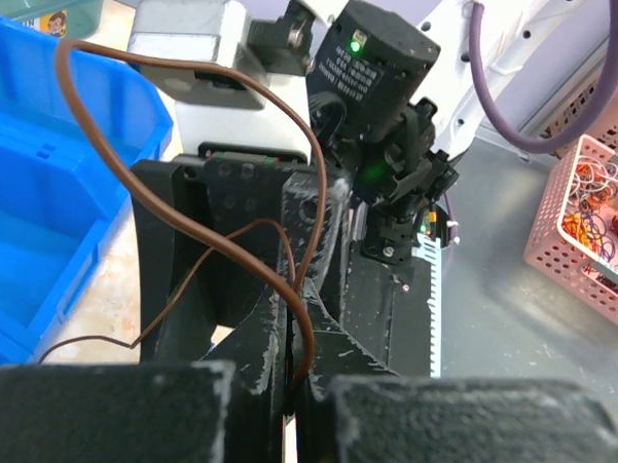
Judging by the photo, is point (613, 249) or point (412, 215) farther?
point (613, 249)

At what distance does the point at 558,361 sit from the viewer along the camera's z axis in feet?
1.925

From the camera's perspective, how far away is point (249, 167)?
17.5cm

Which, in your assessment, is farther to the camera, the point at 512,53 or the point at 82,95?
the point at 82,95

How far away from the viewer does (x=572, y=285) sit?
65.3 centimetres

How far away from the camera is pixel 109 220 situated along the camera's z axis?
0.429 metres

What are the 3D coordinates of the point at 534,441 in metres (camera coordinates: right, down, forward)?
(0.015, 0.015, 0.031)

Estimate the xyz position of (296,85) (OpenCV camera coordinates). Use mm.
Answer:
(-5, -57, 172)

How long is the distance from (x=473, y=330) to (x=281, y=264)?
46.8 centimetres

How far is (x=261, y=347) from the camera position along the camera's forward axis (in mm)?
85

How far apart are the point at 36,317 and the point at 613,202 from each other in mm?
882

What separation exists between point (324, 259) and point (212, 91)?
73mm

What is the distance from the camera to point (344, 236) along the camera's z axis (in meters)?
0.181

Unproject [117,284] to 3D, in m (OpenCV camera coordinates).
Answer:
(-0.199, 0.056, 0.453)

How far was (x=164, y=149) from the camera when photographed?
21.06 inches

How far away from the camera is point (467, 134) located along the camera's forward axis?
19.34 inches

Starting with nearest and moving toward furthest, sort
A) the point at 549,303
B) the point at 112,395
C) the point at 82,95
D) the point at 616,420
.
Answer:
1. the point at 112,395
2. the point at 82,95
3. the point at 616,420
4. the point at 549,303

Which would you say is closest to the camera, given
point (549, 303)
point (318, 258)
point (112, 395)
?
point (112, 395)

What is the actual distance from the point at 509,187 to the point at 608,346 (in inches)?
11.28

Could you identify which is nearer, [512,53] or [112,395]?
[112,395]

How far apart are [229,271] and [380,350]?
1.128ft

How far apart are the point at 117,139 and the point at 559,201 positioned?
62.2 cm

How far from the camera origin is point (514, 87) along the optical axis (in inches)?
31.16
